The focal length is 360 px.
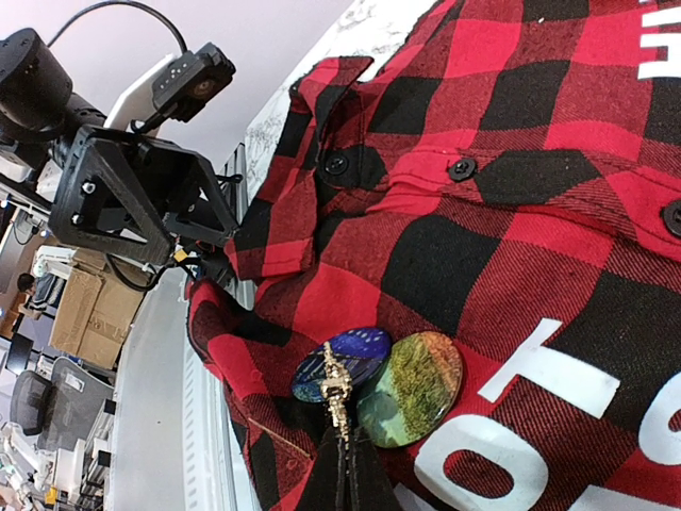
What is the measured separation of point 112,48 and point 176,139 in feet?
0.620

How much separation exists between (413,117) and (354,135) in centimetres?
3.6

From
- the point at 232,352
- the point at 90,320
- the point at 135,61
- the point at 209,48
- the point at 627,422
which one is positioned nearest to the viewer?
the point at 627,422

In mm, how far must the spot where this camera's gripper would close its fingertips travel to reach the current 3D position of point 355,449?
17

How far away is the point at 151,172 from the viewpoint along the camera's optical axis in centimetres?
22.8

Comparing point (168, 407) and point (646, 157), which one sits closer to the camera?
point (646, 157)

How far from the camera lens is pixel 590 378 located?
71 mm

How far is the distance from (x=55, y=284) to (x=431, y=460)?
3669 millimetres

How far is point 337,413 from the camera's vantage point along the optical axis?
3.69 inches

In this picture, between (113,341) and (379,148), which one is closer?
(379,148)

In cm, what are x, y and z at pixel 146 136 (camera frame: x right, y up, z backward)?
(-13.6, 8.2, -21.9)

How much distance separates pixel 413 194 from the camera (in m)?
0.159

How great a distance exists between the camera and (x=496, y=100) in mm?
143

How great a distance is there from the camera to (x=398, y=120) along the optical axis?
193 millimetres

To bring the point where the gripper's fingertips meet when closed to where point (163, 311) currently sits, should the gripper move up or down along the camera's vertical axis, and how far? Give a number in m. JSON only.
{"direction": "down", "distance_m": 0.035}

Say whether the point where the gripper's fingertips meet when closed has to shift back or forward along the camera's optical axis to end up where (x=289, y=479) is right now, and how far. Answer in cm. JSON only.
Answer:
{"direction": "back", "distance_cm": 2.7}

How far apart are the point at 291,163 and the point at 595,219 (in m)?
0.228

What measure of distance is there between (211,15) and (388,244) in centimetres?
47.8

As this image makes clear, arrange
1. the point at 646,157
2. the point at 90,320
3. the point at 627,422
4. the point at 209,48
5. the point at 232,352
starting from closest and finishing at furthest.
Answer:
the point at 627,422, the point at 646,157, the point at 232,352, the point at 209,48, the point at 90,320

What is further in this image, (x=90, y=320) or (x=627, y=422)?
(x=90, y=320)

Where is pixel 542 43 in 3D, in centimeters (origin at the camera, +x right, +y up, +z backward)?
(9.5, 10.0, -13.4)

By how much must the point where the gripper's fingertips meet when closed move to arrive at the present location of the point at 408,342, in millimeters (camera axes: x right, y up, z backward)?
(22, 21, -33)

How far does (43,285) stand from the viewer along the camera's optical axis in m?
2.568

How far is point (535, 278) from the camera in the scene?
0.328ft

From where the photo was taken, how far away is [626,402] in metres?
0.062

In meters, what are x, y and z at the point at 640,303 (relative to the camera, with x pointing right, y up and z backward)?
(0.077, -0.013, -0.071)

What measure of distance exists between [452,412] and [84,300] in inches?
31.26
